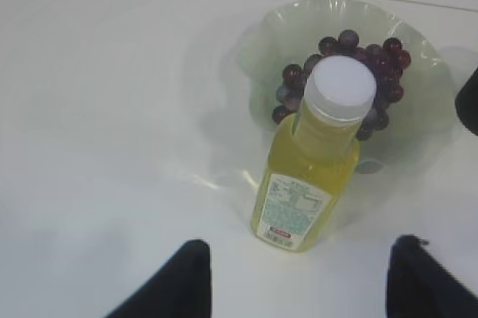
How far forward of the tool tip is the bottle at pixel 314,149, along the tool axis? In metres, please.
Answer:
0.198 metres
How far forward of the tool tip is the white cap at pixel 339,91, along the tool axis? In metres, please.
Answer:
0.178 metres
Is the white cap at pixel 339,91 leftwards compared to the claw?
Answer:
Nope
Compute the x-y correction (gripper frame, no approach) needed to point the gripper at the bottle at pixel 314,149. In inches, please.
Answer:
Right: 0.4 inches, then down: 1.9 inches
